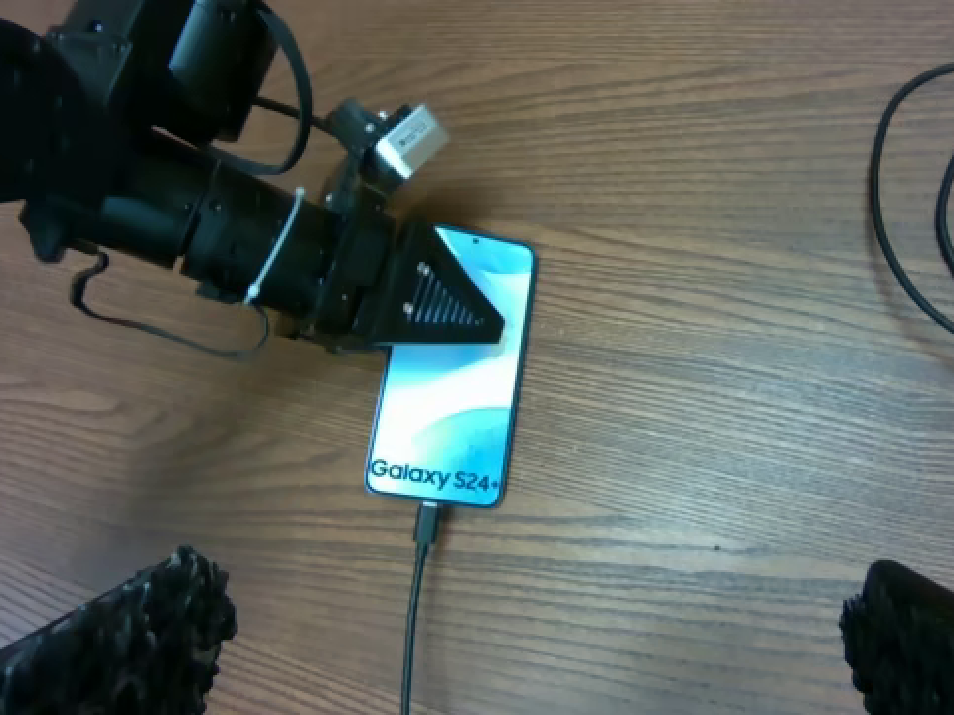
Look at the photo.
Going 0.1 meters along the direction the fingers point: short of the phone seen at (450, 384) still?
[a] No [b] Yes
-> [b]
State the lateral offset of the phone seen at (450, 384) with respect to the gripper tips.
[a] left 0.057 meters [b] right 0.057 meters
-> [a]
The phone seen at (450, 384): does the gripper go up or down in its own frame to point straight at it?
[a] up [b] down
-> [b]
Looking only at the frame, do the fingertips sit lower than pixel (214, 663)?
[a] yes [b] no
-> [b]
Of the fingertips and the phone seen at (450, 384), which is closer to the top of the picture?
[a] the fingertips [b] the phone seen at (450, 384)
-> [b]
